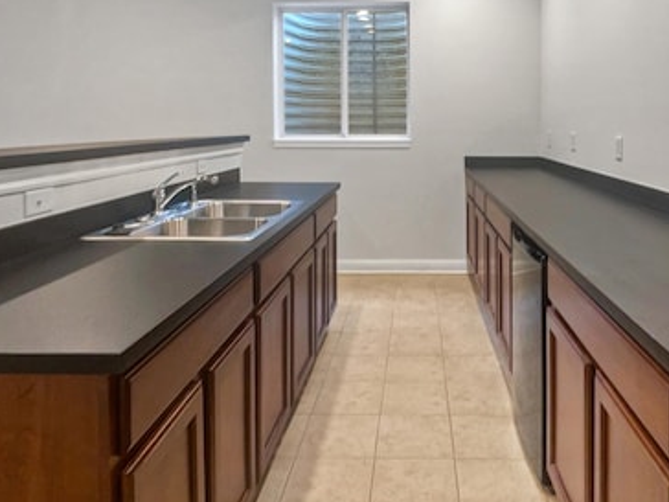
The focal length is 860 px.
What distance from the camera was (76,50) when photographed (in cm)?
688

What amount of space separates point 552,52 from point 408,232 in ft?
5.71

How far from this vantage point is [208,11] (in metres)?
6.82

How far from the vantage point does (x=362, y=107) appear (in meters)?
7.06

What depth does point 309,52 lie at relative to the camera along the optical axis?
277 inches

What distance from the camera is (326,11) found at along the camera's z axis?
23.0ft

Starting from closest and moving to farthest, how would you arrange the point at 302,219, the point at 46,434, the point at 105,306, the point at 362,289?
the point at 46,434 → the point at 105,306 → the point at 302,219 → the point at 362,289

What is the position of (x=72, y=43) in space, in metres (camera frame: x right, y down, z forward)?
(-2.09, -1.65, 6.87)

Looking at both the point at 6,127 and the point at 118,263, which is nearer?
the point at 118,263

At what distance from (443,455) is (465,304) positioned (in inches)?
108

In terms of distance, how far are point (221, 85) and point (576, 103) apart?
285 centimetres

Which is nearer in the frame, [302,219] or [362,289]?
[302,219]

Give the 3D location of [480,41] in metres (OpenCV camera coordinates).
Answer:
(1.12, -1.61, 6.76)

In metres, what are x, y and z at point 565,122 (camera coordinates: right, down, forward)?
(1.49, -0.83, 5.68)

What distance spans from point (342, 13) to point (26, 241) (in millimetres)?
5227

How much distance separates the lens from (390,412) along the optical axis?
358 centimetres

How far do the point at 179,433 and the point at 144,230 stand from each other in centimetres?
143

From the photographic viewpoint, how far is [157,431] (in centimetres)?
150

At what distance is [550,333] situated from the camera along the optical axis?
2.52 metres

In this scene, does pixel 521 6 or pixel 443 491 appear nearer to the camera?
pixel 443 491

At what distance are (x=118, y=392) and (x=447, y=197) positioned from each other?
18.9 feet

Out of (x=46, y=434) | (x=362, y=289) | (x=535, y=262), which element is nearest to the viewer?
(x=46, y=434)

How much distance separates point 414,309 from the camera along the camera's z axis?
563cm
